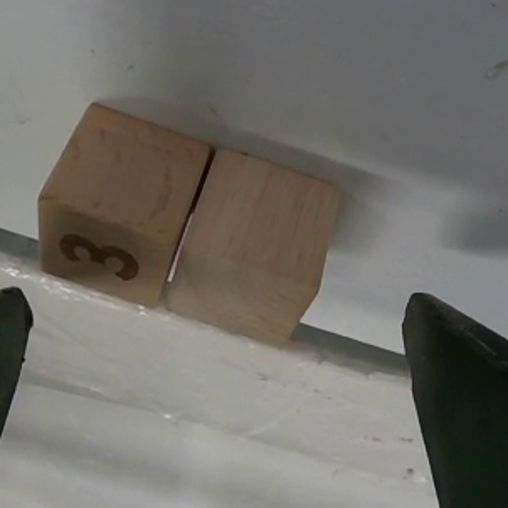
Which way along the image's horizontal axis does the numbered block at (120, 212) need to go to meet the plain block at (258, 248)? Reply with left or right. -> Right
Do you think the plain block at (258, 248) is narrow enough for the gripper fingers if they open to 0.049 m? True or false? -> True
